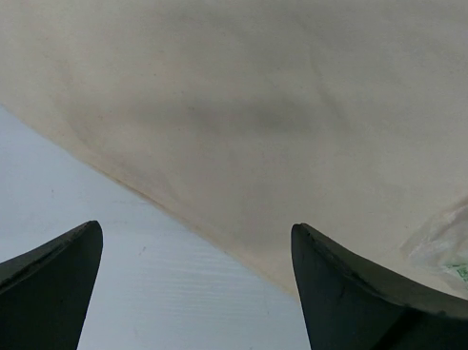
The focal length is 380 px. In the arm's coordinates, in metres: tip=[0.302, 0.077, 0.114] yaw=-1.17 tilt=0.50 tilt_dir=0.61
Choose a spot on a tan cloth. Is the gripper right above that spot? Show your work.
Tan cloth: at (263, 92)
Spot straight below the gripper: (221, 154)
Offset right in the image ≈ 0.024 m
Offset up in the image ≈ 0.040 m
Image right, in the arm's axes = (cos(yaw), sin(yaw)) = (cos(-1.17), sin(-1.17)) = (0.390, -0.921)
Image up, in the arm's axes = (-sin(yaw), cos(yaw)) = (0.921, 0.390)
Move = offset right * image right + offset up * image up = 0.024 * (0.390, -0.921) + 0.040 * (0.921, 0.390) = (0.046, -0.007) m
Goal = tip + move = (0.302, 0.077) + (0.046, -0.007) = (0.348, 0.070) m
Distance to move = sqrt(0.046^2 + (-0.007)^2) = 0.047 m
Lined up (within 0.02 m)? 0.047 >= 0.02, so no
